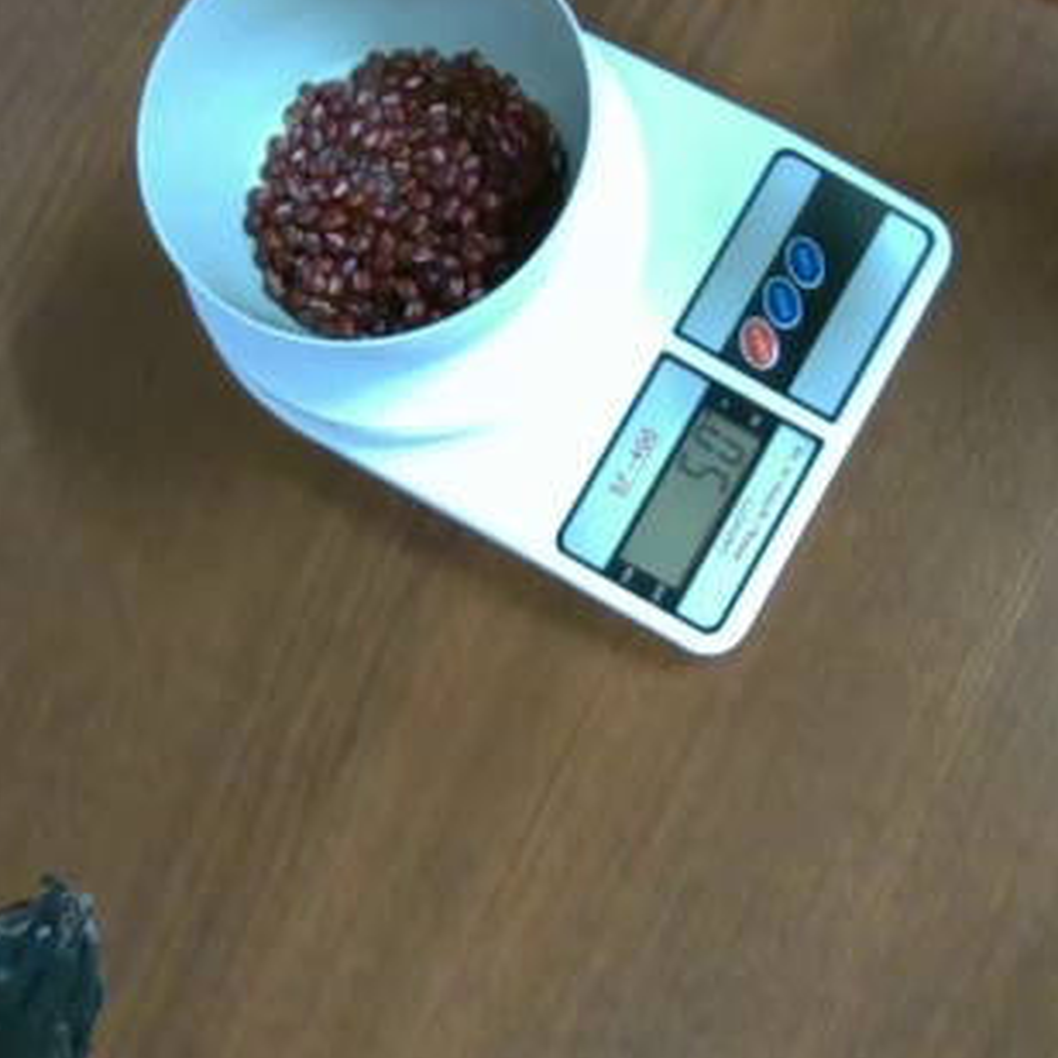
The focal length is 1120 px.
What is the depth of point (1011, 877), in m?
0.33
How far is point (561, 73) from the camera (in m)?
0.30
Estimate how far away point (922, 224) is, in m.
0.34
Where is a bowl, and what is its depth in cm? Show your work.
Position in the image: (283, 22)
Endpoints: (142, 183), (582, 183)
Span in pixels = 582 - 142 = 440 px
Actual span ~ 11.7 cm
Depth = focal length * actual span / span in pixels = 1120 * 11.7 / 440 = 29.8 cm
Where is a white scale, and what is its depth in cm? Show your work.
Position in the image: (695, 376)
Endpoints: (472, 526), (714, 98)
Span in pixels = sqrt((714 - 472)**2 + (526 - 98)**2) = 492 px
Actual span ~ 15.2 cm
Depth = focal length * actual span / span in pixels = 1120 * 15.2 / 492 = 34.6 cm
